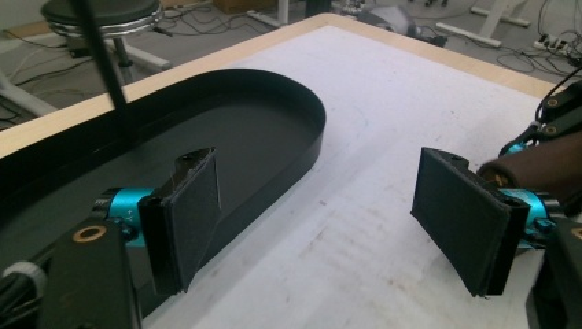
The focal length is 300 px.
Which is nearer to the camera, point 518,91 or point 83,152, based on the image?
point 83,152

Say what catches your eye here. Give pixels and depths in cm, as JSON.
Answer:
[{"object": "case", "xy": [542, 163], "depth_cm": 17.7}]

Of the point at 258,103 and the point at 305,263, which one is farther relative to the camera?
the point at 258,103

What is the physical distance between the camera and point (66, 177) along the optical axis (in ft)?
0.763

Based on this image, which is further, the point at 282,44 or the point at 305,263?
the point at 282,44

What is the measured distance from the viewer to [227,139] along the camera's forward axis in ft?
0.923

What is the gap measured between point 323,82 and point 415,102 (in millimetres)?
112

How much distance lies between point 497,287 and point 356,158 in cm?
20.3

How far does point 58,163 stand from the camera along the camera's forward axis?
9.15 inches

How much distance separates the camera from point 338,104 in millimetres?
336

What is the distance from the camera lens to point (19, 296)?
5.7 cm

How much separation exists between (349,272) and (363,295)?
0.053 feet

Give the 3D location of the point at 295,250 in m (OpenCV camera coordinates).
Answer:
(0.003, 0.058, 0.204)

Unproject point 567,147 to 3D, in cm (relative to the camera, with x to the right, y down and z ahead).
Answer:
(16.8, -1.1, 18.0)

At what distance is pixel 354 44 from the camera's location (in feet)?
1.510

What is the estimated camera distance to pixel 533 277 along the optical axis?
199mm

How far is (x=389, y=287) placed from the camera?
189 millimetres

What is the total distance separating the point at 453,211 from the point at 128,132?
0.260 metres
